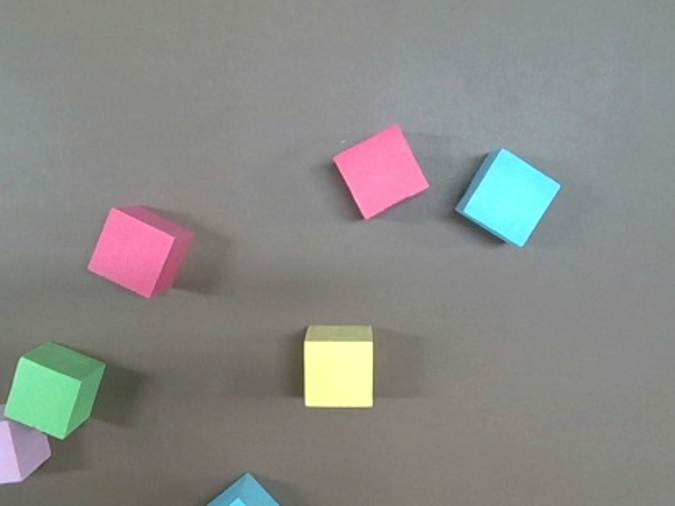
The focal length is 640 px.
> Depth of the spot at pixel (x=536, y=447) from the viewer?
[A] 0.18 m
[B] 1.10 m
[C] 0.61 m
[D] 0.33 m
C
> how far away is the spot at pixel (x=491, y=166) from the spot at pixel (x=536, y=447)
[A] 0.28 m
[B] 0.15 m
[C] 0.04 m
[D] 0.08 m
A
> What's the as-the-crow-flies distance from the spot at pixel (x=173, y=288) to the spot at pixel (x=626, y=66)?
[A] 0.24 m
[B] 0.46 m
B
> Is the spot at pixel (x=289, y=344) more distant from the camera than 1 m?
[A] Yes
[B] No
B
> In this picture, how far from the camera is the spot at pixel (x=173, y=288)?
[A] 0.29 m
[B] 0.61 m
B
